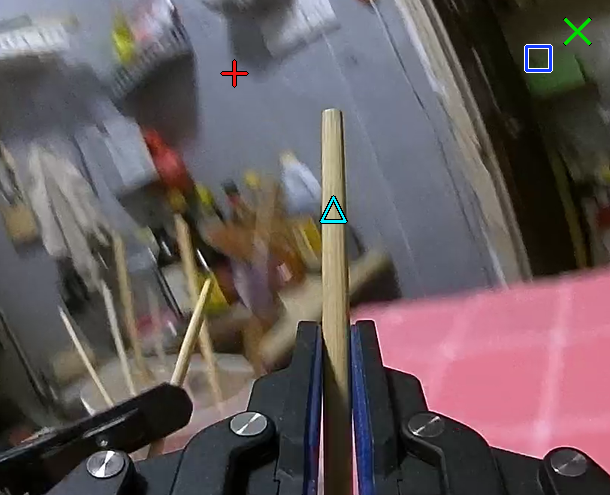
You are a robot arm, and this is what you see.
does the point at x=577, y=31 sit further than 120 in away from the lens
No
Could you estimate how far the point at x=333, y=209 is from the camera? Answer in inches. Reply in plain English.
From where the picture was taken, the point at x=333, y=209 is about 5.7 in away.
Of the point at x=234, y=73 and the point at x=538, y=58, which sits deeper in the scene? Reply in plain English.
As for the point at x=234, y=73 and the point at x=538, y=58, the farther away is the point at x=538, y=58.
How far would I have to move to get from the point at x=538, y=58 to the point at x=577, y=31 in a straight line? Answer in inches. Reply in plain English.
The actual distance between the point at x=538, y=58 and the point at x=577, y=31 is close to 8.8 in.
